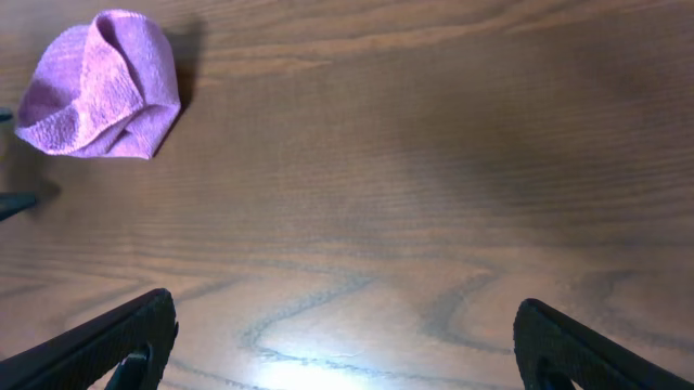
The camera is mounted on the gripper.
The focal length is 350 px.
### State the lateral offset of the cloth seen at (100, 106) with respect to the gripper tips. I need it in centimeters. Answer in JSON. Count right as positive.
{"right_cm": -20.5}

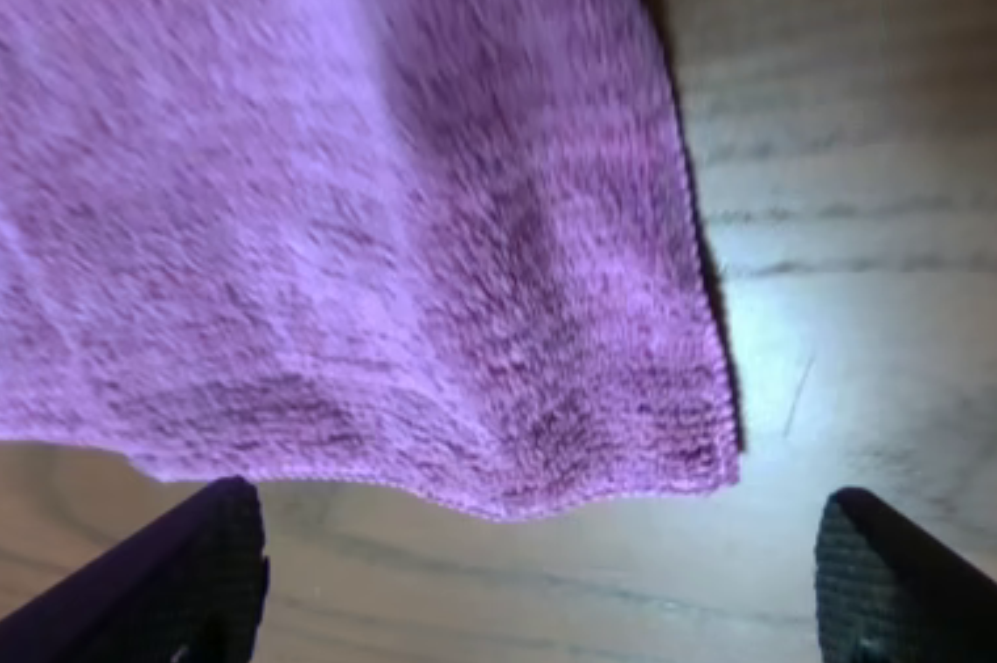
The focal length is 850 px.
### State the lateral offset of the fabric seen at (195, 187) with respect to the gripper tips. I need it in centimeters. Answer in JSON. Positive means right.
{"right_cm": -6.9}

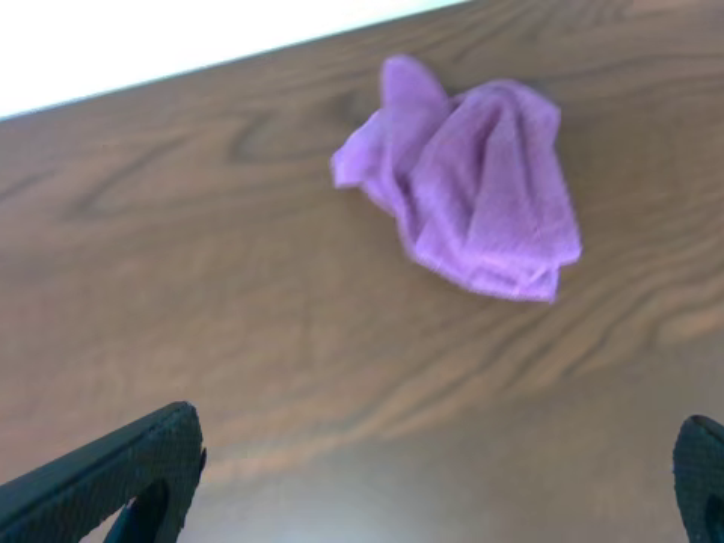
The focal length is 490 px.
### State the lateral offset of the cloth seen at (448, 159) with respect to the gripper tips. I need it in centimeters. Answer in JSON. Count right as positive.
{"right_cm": 0.7}

